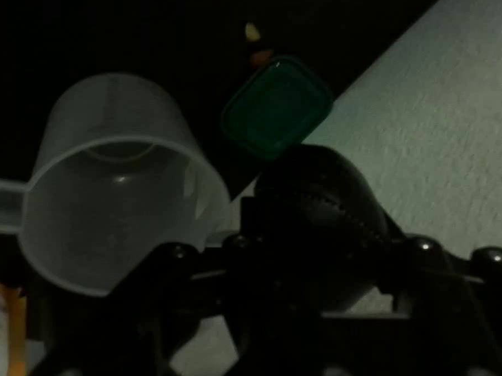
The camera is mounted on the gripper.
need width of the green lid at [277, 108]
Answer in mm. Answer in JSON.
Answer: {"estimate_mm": 90}
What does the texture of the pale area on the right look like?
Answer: It looks slightly rough and mottled, with a fine grain all over.
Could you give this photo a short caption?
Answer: Clear plastic cup and green item in dim light
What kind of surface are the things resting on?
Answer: A black surface beside a pale, textured one
